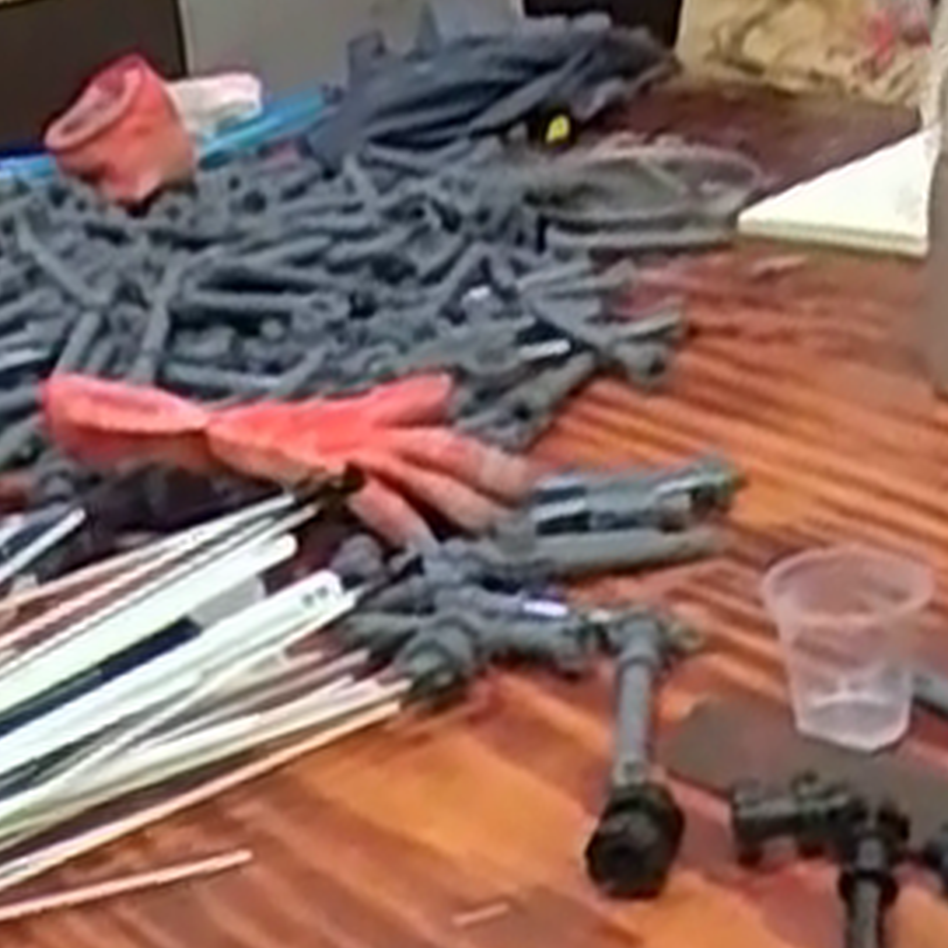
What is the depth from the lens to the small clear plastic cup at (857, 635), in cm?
71.3
